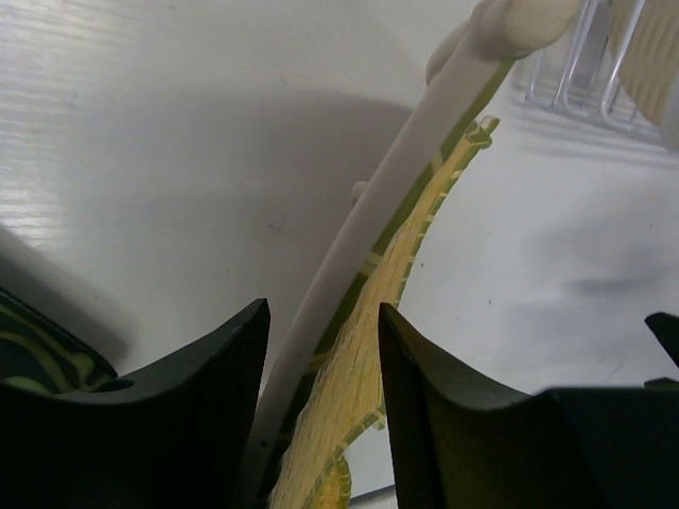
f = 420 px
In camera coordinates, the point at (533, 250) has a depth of 33 cm.
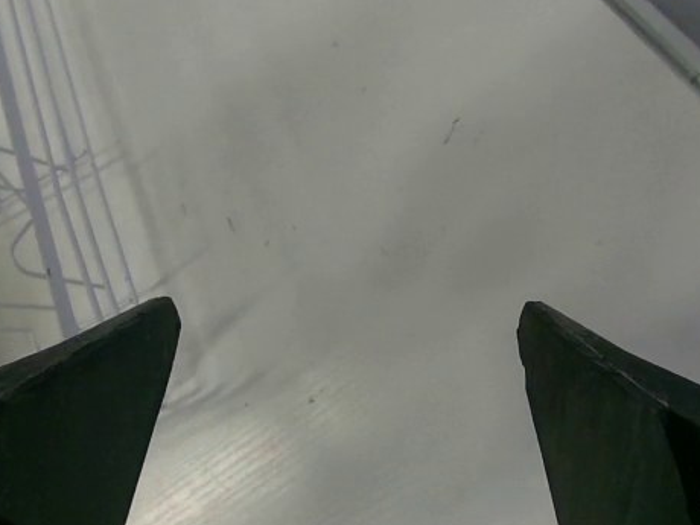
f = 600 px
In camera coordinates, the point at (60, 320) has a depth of 37 cm.
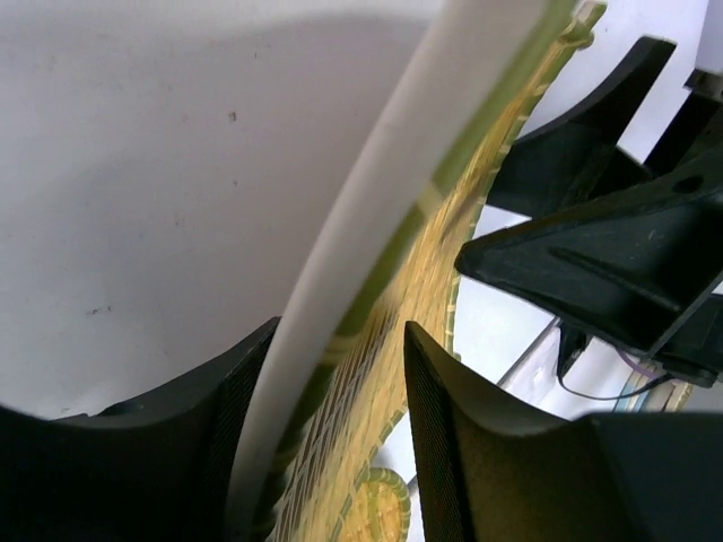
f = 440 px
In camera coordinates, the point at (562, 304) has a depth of 17 cm.
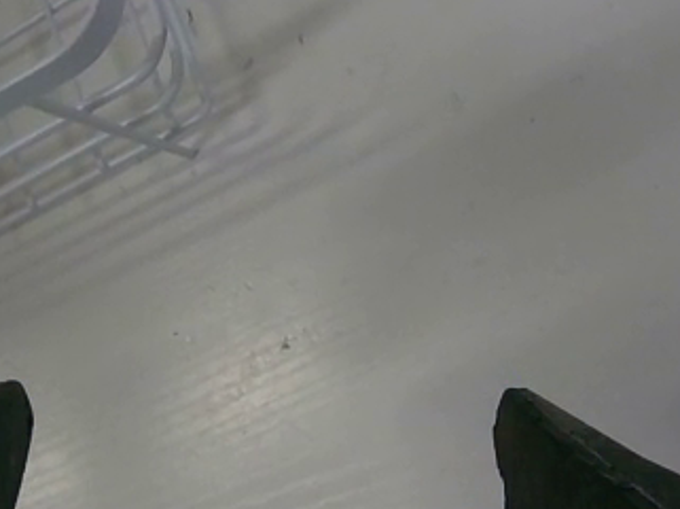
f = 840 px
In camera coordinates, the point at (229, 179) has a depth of 29 cm.
